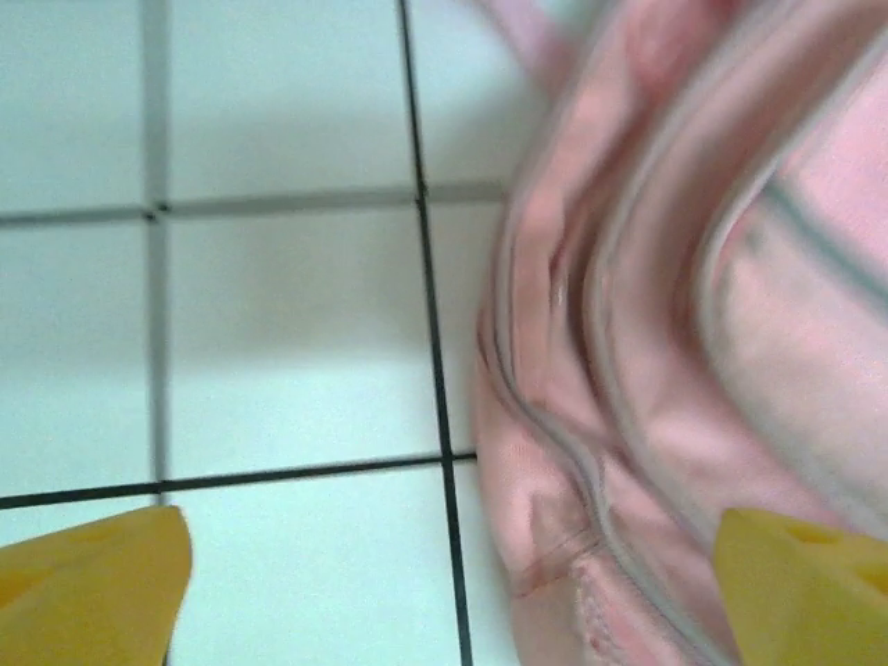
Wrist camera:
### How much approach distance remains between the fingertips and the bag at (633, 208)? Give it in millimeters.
~98 mm

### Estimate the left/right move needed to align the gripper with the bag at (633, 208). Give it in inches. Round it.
right by 2 in

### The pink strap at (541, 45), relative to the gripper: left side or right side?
right

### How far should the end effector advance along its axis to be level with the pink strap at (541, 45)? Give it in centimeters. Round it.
~19 cm

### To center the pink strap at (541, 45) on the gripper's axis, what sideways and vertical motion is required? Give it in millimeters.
right by 39 mm / up by 80 mm

